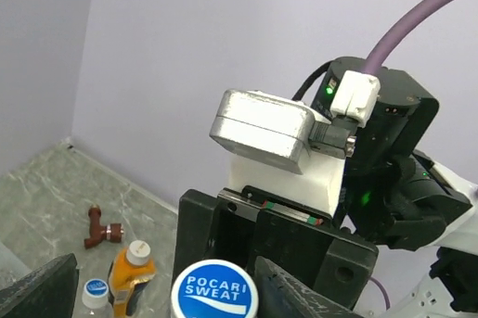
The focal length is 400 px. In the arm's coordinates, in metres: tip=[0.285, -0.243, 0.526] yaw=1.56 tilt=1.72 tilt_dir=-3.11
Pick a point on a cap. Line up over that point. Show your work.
Cap: at (213, 287)
Going straight down, the gripper lands: below the picture
Error right in the picture ≈ 0.014 m
Error up in the picture ≈ -0.015 m, ignoring height (the point only appears above the landing spot because of the viewpoint)
Picture right, in the arm's axes = (cos(yaw), sin(yaw)) = (cos(1.56), sin(1.56)) = (0.011, 1.000)
Picture up, in the arm's axes = (-sin(yaw), cos(yaw)) = (-1.000, 0.011)
Move = error right × picture right + error up × picture up = 0.014 × (0.011, 1.000) + (-0.015) × (-1.000, 0.011) = (0.015, 0.014) m
Goal = tip + move = (0.285, -0.243) + (0.015, 0.014) = (0.300, -0.229) m
Distance to move = √(0.015² + 0.014²) = 0.021 m
Lined up before moving (within 0.02 m)? 0.021 ≥ 0.02, so no
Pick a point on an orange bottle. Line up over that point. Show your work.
Orange bottle: at (132, 271)
Going straight down, the gripper lands: below the picture
Error right in the picture ≈ 0.024 m
Error up in the picture ≈ 0.263 m
Picture right, in the arm's axes = (cos(yaw), sin(yaw)) = (cos(1.56), sin(1.56)) = (0.011, 1.000)
Picture up, in the arm's axes = (-sin(yaw), cos(yaw)) = (-1.000, 0.011)
Move = error right × picture right + error up × picture up = 0.024 × (0.011, 1.000) + 0.263 × (-1.000, 0.011) = (-0.263, 0.027) m
Goal = tip + move = (0.285, -0.243) + (-0.263, 0.027) = (0.022, -0.216) m
Distance to move = √((-0.263)² + 0.027²) = 0.264 m
Lined up before moving (within 0.02 m)? 0.264 ≥ 0.02, so no
